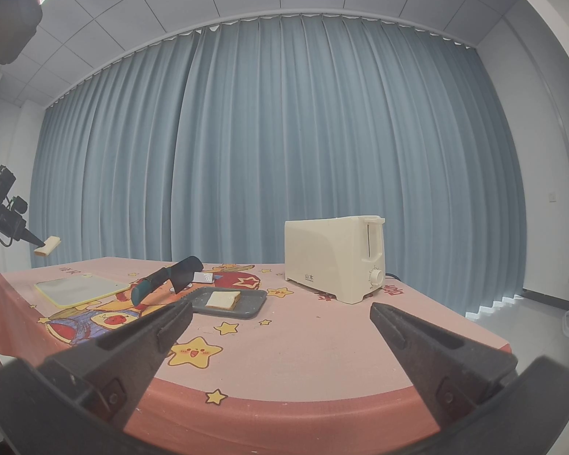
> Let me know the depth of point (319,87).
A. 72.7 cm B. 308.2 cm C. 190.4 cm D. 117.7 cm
D
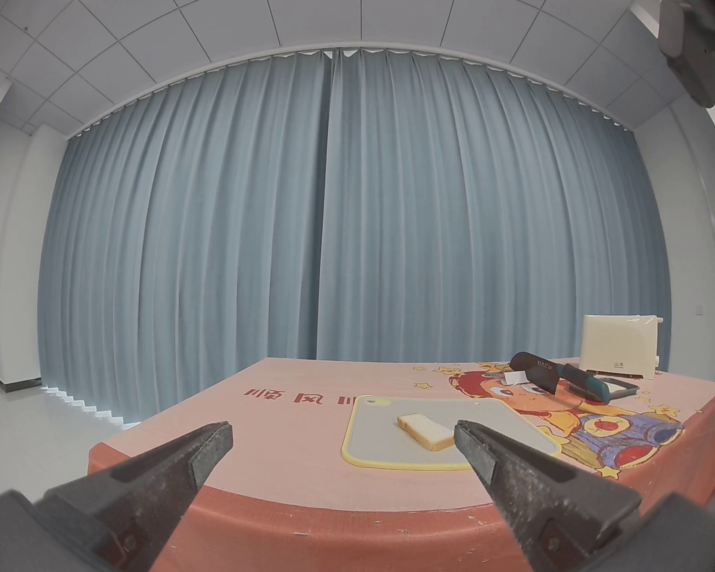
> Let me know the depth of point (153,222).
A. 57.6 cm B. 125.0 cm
B
